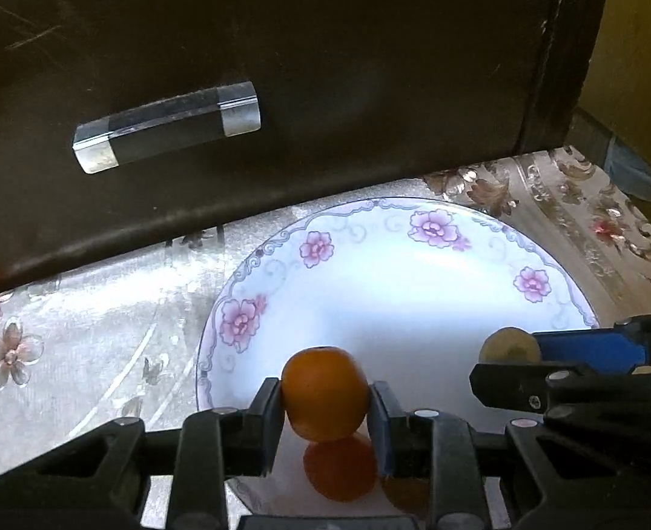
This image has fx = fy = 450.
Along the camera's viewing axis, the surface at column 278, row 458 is 170 millimeters out.
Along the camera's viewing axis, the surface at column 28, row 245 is 223 millimeters out.
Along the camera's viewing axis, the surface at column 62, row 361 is 211 millimeters out.
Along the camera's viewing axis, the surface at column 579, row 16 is 219 millimeters out.
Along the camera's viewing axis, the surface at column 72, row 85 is 173 millimeters out.
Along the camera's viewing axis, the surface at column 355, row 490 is 155 millimeters out.
